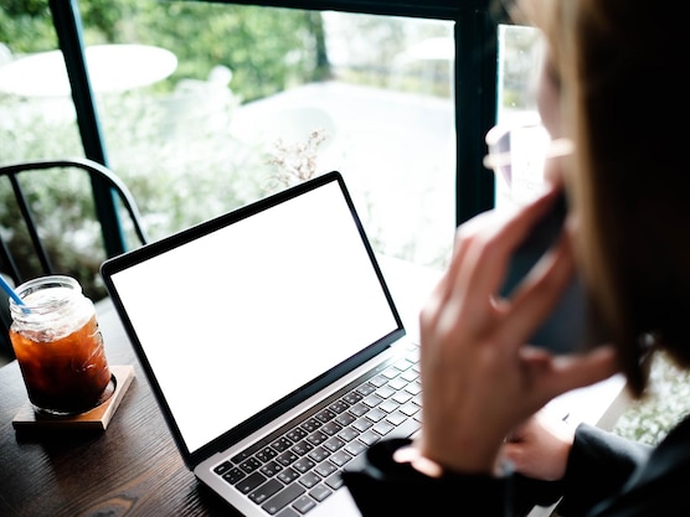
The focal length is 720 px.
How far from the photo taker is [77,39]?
2027 mm

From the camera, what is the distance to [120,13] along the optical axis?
2332 mm

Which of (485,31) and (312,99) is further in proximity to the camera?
(312,99)

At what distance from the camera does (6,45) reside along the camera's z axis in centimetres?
232

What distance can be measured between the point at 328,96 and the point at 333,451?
164cm

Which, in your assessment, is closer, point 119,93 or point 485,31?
point 485,31

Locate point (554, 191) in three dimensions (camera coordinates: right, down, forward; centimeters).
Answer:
(17, -5, 58)

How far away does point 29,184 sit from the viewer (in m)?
2.55

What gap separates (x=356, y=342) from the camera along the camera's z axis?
1048 mm

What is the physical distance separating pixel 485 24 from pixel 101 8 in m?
1.51

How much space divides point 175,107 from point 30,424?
5.65ft

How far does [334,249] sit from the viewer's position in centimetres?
106

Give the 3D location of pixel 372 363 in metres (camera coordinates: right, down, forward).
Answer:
(0.04, 0.15, 1.05)

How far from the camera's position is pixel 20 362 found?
37.8 inches

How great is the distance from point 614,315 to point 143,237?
1.09 metres

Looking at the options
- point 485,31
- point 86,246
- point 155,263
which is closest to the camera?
point 155,263

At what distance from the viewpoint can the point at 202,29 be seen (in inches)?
91.0

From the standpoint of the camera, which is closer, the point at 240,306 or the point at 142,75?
the point at 240,306

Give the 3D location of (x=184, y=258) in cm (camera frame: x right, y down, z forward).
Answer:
(-20, 0, 90)

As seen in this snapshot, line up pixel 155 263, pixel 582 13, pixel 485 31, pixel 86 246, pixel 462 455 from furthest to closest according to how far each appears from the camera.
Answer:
pixel 86 246 → pixel 485 31 → pixel 155 263 → pixel 462 455 → pixel 582 13

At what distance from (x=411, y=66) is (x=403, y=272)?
0.86 m

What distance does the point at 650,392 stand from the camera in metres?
0.63

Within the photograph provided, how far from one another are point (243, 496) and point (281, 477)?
0.16 ft
